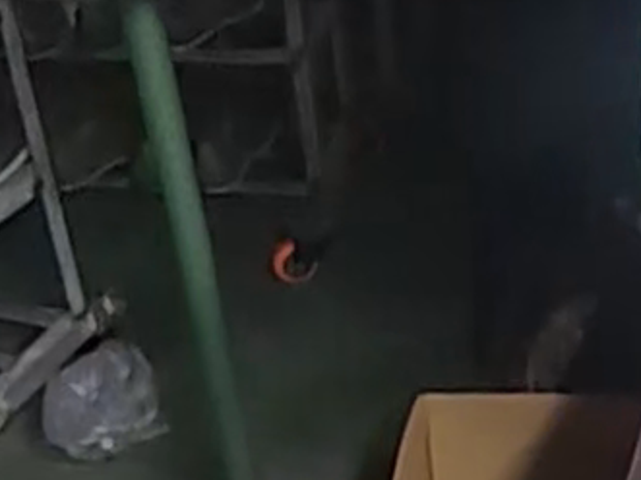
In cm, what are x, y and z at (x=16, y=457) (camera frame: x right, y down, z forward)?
(-40.1, 29.1, 181.9)

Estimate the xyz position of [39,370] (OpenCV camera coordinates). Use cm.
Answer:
(-37.9, 17.8, 185.5)

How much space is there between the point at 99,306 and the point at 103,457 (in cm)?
24.1

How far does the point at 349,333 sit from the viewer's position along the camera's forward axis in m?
1.996

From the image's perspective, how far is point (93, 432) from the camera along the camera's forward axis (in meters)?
1.760

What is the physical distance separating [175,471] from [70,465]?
140 millimetres

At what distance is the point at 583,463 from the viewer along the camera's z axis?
4.098 ft

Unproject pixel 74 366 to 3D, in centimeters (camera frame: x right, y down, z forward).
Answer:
(-33.2, 17.3, 185.3)

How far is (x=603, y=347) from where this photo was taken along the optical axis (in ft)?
5.106

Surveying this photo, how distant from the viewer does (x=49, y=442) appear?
1744 mm

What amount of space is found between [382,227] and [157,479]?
48.1cm

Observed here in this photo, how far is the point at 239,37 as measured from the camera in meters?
2.096

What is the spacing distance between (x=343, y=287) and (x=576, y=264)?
0.508 m

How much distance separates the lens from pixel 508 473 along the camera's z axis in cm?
128.3

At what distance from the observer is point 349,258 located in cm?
198.3

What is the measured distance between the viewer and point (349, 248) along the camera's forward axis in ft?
6.529
